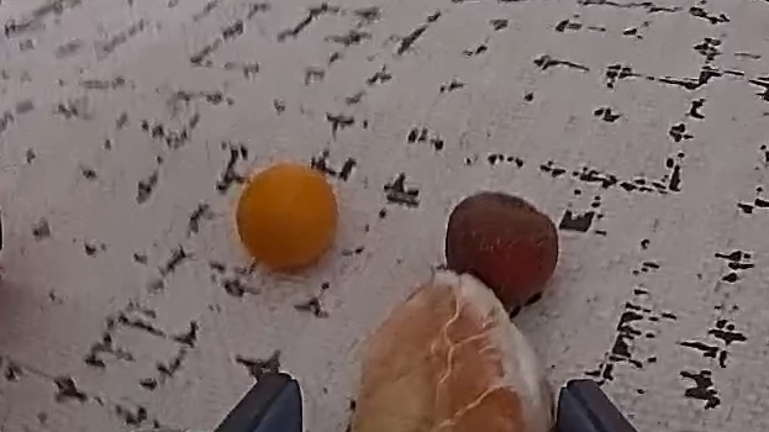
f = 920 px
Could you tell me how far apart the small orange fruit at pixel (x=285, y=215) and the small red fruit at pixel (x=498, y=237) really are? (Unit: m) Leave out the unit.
0.052
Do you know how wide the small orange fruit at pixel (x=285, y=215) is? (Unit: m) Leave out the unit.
0.024
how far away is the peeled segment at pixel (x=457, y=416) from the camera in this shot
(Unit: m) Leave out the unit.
0.127
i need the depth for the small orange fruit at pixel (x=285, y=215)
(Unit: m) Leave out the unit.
0.211
